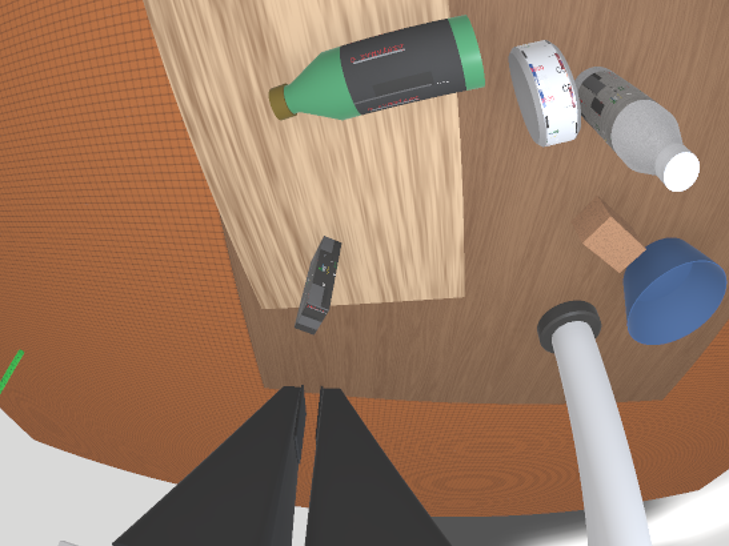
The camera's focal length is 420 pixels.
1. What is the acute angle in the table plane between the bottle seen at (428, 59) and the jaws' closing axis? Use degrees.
20
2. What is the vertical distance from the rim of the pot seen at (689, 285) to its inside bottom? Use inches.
2.4
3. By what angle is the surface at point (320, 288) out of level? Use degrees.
90
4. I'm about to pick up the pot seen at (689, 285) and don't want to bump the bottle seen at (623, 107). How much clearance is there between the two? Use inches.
6.6
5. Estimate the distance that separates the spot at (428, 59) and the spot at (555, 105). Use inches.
3.8
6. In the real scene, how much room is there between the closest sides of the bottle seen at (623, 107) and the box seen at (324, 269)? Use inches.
11.1
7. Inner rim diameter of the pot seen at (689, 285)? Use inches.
5.6
